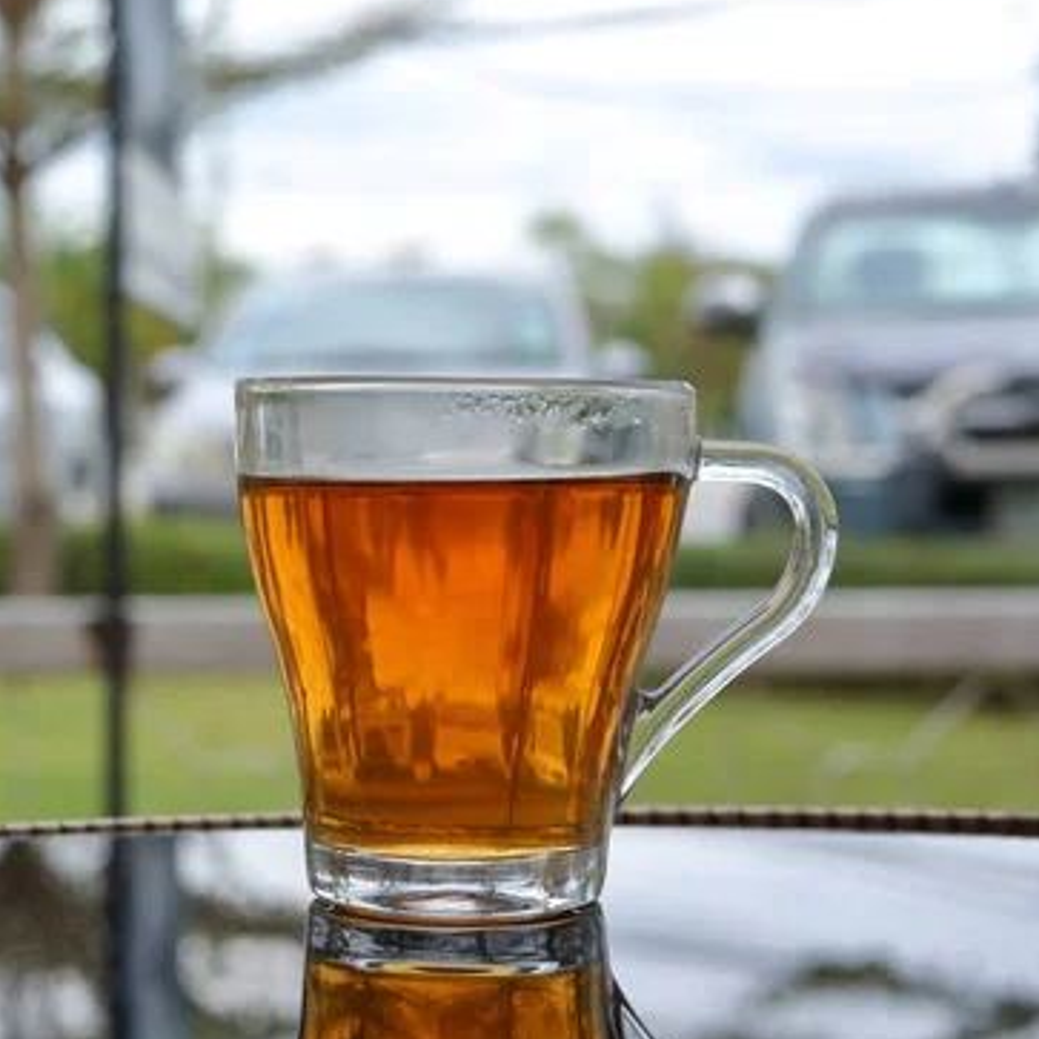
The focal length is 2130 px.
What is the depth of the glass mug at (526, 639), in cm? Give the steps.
Edges: (245, 541), (837, 541)
Real size: about 12.0 cm
Size in the image = 837 - 245 = 592 px
Distance from the camera = focal length * real size / size in the image = 2130 * 12.0 / 592 = 43.2 cm
